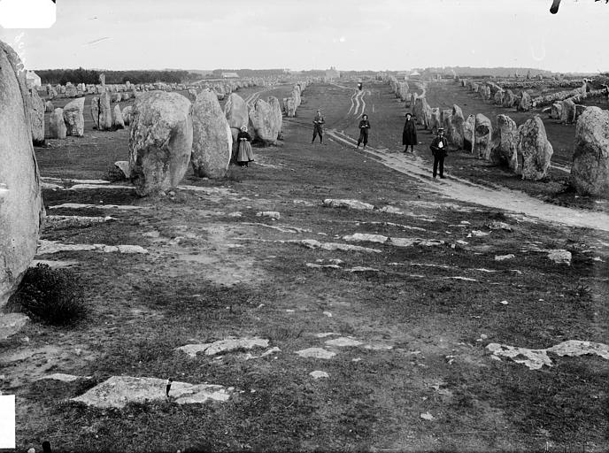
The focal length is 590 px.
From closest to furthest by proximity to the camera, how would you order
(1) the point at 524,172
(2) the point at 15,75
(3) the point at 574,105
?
(2) the point at 15,75
(1) the point at 524,172
(3) the point at 574,105

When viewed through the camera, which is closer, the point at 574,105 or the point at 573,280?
the point at 573,280

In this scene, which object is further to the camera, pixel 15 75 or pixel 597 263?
pixel 597 263

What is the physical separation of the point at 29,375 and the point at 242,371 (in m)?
2.28

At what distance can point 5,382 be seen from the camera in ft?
20.1

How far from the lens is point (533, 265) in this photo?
11.3 meters

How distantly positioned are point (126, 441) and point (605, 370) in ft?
17.8

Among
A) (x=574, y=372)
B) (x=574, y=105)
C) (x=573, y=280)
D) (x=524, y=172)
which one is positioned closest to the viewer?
(x=574, y=372)

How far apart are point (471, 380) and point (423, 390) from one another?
655mm

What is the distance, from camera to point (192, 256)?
1077 cm

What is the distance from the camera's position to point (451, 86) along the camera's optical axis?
77.8 metres

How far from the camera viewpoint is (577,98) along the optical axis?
144 feet

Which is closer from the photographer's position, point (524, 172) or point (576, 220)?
point (576, 220)

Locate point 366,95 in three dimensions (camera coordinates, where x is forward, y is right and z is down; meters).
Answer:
(68.94, 7.32, -15.42)

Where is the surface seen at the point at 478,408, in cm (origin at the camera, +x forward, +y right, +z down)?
(607, 180, 188)

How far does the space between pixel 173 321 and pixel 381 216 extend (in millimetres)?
8410

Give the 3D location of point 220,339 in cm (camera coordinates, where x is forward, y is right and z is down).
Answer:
(738, -105, 142)

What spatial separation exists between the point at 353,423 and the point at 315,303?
10.8ft

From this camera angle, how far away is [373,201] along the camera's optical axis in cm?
1714

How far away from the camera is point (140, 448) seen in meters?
5.09

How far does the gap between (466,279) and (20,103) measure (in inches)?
298

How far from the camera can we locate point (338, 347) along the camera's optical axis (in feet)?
24.1

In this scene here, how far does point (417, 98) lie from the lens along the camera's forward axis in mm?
42719
